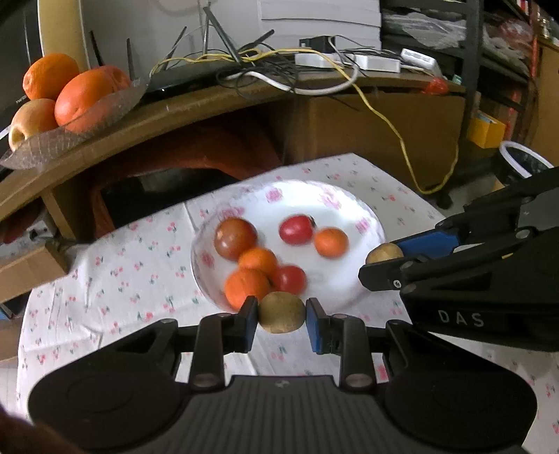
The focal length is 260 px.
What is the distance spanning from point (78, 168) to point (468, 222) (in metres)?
0.373

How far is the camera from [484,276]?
0.225 feet

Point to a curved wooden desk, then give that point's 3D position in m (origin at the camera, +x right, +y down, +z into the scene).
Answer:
[196, 104], at (-0.102, -0.166, 0.271)

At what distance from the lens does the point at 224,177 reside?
1.348ft

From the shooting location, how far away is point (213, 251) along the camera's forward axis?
256 millimetres

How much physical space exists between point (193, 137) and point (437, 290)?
413 mm

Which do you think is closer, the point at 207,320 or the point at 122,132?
the point at 207,320

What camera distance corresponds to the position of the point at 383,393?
0.054 meters

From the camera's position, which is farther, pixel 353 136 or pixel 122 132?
pixel 353 136

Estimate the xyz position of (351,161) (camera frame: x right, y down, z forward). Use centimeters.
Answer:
(11.3, -12.9, 39.1)

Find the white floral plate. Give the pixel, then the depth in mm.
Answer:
(363,217), 256 mm

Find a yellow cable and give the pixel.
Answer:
(393, 128)

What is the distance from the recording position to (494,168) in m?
0.469

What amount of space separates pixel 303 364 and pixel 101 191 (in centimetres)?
36.7

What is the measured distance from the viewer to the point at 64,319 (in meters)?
0.217

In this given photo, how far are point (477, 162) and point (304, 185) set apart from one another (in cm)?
80.6

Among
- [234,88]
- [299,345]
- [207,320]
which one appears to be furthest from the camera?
[234,88]

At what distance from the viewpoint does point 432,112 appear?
0.436 meters

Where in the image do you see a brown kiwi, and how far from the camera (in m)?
[281,312], 0.142 m

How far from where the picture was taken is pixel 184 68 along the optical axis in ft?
1.281

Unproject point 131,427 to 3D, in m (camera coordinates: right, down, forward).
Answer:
(-0.031, 0.039, 0.037)
